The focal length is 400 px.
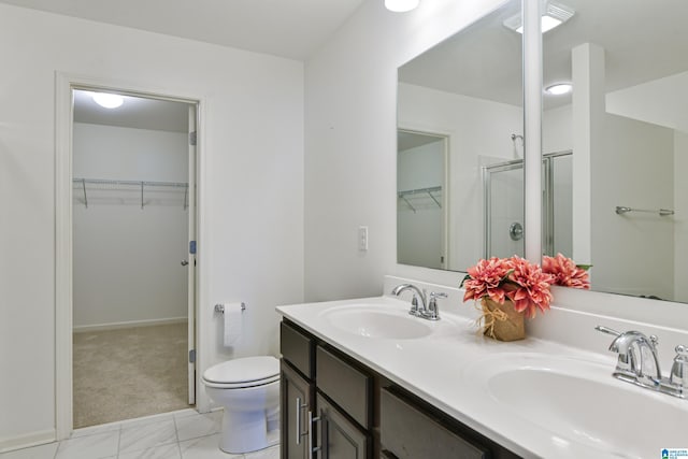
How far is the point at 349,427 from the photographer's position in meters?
1.12

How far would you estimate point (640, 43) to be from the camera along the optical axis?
1.02 meters

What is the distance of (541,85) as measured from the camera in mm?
1258

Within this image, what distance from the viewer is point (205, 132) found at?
2572 millimetres

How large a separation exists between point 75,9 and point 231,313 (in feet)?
6.36

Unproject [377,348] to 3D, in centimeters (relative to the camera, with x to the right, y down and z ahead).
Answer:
(9, 32, 108)

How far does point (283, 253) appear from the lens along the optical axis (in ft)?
9.27

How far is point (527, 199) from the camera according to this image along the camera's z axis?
1287 millimetres

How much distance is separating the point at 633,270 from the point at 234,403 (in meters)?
1.83

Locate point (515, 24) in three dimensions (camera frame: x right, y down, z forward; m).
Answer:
(0.57, -0.69, 1.33)

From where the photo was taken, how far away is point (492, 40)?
142 cm

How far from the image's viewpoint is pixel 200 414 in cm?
252

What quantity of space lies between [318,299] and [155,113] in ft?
9.08

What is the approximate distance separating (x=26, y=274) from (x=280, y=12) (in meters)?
2.00

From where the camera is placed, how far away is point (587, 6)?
3.71 ft

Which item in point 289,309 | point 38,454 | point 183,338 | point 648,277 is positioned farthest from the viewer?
point 183,338

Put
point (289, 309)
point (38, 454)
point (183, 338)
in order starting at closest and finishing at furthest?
point (289, 309), point (38, 454), point (183, 338)

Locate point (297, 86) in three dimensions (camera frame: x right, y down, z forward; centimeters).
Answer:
(-34, -103, 288)

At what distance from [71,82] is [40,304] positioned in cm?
126

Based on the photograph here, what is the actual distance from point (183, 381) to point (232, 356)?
2.29 feet

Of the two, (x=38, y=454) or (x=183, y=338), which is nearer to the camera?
(x=38, y=454)

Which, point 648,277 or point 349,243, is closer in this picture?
point 648,277

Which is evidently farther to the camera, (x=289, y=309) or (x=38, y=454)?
(x=38, y=454)
